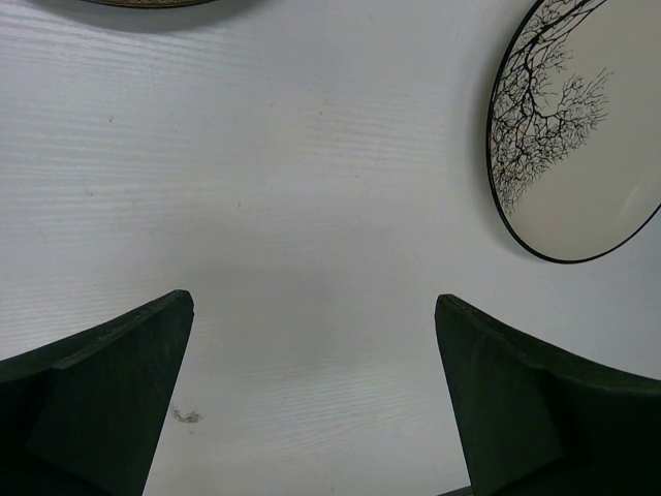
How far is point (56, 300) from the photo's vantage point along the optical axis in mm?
224

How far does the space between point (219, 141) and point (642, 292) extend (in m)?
0.429

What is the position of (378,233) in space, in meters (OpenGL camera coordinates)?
(0.036, 0.015, -0.280)

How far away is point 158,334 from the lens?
121 millimetres

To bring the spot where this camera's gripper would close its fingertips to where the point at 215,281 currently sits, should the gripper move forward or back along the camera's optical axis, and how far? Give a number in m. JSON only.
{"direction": "forward", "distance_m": 0.102}

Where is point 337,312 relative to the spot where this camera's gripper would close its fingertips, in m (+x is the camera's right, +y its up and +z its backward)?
(0.013, -0.024, -0.138)

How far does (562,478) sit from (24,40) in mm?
259

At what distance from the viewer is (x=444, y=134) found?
10.80 inches

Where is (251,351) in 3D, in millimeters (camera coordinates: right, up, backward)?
(-51, -66, -274)

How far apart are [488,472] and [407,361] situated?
0.743 ft

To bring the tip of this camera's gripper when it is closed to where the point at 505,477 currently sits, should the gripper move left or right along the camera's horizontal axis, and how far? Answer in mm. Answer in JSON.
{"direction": "right", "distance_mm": 47}

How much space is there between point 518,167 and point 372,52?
13.6 centimetres

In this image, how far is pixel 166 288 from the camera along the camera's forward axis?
243mm

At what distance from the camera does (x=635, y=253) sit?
37.9 cm

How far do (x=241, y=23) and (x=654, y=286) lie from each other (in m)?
0.451

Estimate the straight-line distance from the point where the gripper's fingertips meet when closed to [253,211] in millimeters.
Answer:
113

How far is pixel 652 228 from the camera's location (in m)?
0.376

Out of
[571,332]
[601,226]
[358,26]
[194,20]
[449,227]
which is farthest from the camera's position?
[571,332]

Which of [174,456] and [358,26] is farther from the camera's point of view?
[174,456]

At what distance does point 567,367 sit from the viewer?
80mm

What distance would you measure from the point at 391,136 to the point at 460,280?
0.127 m

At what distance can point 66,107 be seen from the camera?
0.656 ft

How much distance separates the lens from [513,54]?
9.97 inches

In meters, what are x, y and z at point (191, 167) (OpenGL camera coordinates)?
(-0.076, 0.049, -0.228)

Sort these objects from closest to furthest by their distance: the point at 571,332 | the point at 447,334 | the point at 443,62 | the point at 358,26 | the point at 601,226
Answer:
the point at 447,334 → the point at 358,26 → the point at 443,62 → the point at 601,226 → the point at 571,332

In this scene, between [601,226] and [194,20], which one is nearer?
[194,20]

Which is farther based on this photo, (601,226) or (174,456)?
(601,226)
